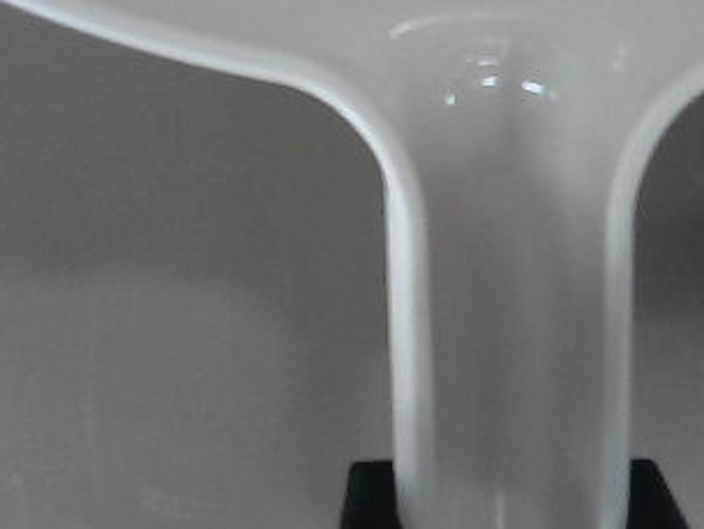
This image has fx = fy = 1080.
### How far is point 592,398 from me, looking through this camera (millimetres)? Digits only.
147

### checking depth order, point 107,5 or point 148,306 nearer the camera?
point 107,5

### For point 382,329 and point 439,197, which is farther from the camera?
point 382,329

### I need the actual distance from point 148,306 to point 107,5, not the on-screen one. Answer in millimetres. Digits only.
78

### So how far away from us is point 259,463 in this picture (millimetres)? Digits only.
218

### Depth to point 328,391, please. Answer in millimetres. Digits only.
212

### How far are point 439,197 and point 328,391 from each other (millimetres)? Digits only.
71

